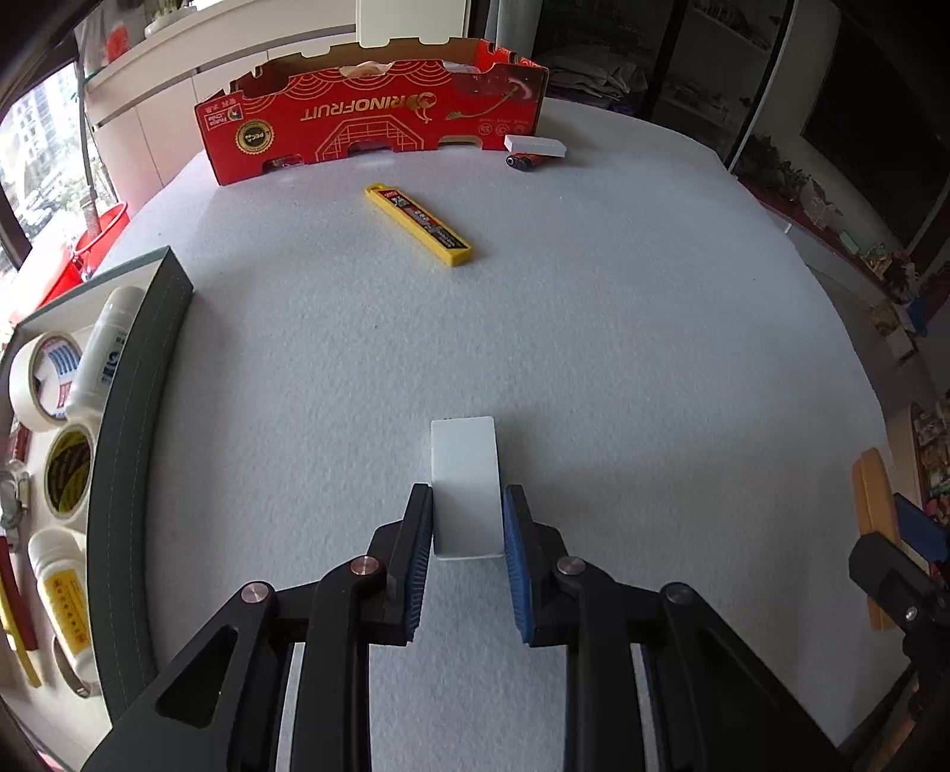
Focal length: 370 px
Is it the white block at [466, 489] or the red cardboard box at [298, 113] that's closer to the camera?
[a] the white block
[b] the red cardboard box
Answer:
a
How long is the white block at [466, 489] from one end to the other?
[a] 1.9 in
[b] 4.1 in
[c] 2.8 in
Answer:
a
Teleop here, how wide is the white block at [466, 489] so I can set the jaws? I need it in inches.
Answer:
0.9 in
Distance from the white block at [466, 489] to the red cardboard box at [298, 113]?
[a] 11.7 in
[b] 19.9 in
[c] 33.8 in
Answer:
a
